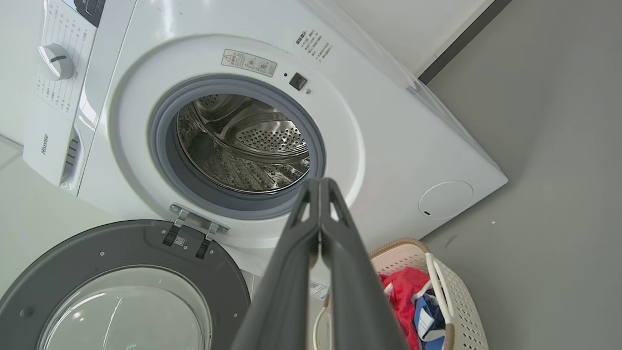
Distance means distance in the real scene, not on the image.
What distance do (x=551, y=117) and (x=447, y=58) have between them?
19.01 inches

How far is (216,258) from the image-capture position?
63.4cm

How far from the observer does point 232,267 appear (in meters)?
0.651

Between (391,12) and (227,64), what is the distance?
690 millimetres

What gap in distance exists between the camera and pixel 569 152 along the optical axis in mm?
494

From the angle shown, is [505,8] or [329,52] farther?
[505,8]

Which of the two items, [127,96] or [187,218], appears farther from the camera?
[187,218]

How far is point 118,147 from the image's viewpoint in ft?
1.733

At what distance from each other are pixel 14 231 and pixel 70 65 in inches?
38.40

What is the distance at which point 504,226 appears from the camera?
0.533m

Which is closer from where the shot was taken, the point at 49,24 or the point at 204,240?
the point at 49,24

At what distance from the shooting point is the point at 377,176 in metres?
0.532

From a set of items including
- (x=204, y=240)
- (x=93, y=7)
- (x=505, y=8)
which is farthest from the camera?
(x=505, y=8)

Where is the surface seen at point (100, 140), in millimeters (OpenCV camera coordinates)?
(-396, -66, 508)

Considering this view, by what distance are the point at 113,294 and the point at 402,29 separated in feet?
3.483

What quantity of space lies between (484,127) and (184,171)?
29.18 inches

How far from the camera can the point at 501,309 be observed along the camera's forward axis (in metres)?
0.471

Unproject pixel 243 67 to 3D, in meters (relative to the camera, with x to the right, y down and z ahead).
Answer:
(-0.107, -0.169, 0.427)

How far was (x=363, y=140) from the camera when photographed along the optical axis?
0.481 metres

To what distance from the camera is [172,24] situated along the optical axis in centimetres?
37.9

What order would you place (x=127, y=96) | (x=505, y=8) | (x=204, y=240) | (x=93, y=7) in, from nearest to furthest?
(x=93, y=7) < (x=127, y=96) < (x=204, y=240) < (x=505, y=8)

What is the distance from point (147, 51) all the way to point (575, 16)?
925 mm

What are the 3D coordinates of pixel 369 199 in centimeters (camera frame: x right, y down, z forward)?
(12.2, 5.1, 57.2)
